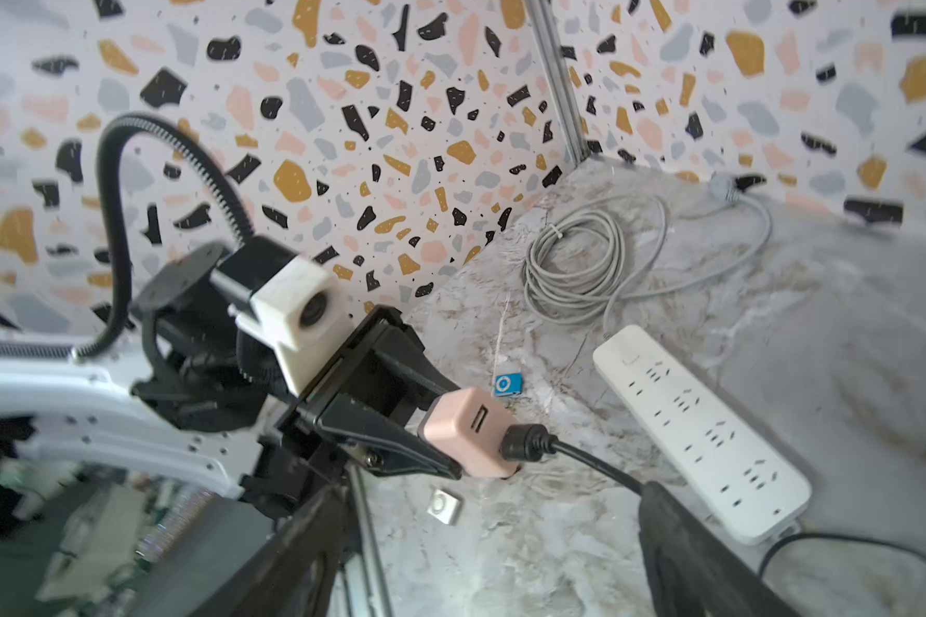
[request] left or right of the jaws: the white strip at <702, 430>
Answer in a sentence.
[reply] Relative to the end effector, the white strip at <702, 430> falls on the right.
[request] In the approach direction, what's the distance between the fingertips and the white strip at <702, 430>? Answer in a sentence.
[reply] The forward distance from the fingertips along the approach axis to the white strip at <702, 430> is 20.3 centimeters.
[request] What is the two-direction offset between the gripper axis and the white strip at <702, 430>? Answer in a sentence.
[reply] The in-plane displacement from the gripper axis to the white strip at <702, 430> amounts to 21.2 centimeters right and 17.9 centimeters down.
